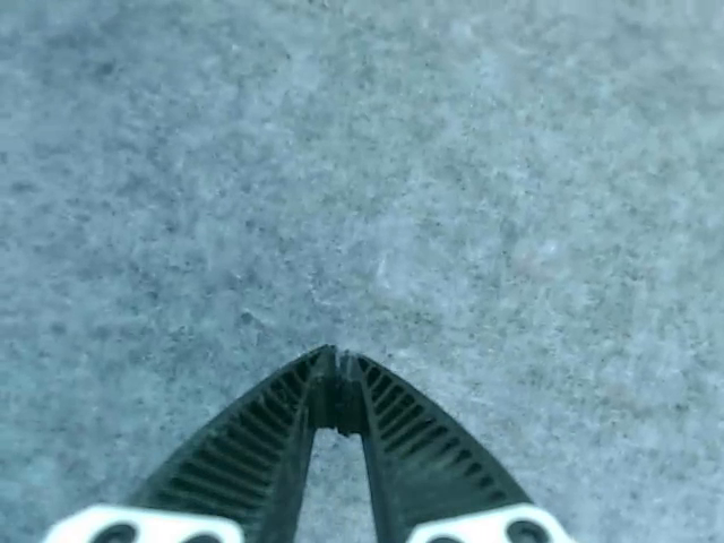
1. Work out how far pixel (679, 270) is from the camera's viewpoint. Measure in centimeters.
Roughly 14.9 cm.
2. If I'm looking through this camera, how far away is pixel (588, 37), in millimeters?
Maybe 160 mm.
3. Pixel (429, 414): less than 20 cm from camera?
yes
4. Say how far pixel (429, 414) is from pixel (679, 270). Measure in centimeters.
9.5 cm or so.
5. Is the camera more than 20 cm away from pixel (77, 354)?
no
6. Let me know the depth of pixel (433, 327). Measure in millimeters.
142 mm.
